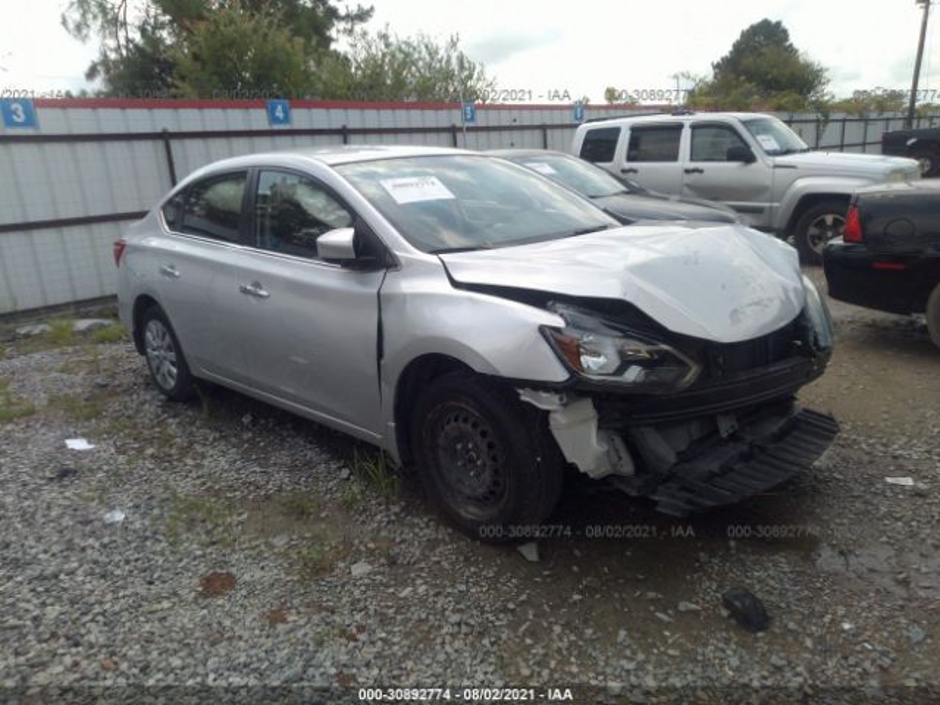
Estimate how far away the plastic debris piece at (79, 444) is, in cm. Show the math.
Opposite edges: (64, 444), (94, 444)
Actual size ≈ 18.1 cm
Size in the image = 94 - 64 = 30 px
Focal length ≈ 770 px
Distance = focal length * actual size / size in the image = 770 * 18.1 / 30 = 464.6 cm
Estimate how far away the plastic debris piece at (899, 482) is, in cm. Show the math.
Opposite edges: (885, 482), (914, 482)
Actual size ≈ 13.6 cm
Size in the image = 914 - 885 = 29 px
Distance = focal length * actual size / size in the image = 770 * 13.6 / 29 = 361.1 cm
